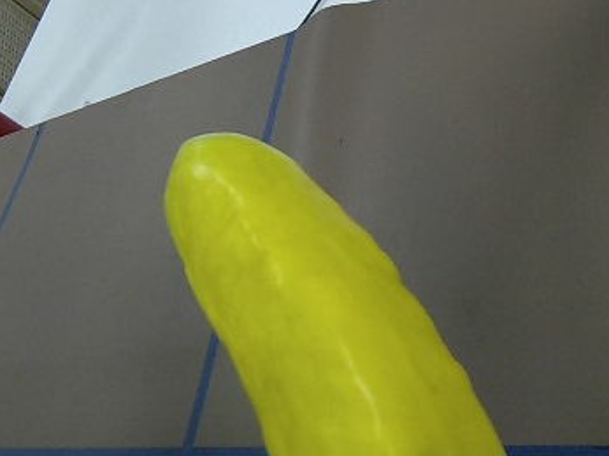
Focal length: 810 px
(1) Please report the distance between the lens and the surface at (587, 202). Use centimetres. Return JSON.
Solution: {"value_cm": 48.2}
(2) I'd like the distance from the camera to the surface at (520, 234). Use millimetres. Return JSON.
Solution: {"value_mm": 502}
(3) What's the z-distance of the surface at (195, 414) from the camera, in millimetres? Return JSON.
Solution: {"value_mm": 609}
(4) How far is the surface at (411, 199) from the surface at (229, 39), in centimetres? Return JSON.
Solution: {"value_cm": 56.4}
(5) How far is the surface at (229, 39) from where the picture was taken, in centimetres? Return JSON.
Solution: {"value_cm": 105.9}
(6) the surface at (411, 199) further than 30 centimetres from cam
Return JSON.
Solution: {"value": true}
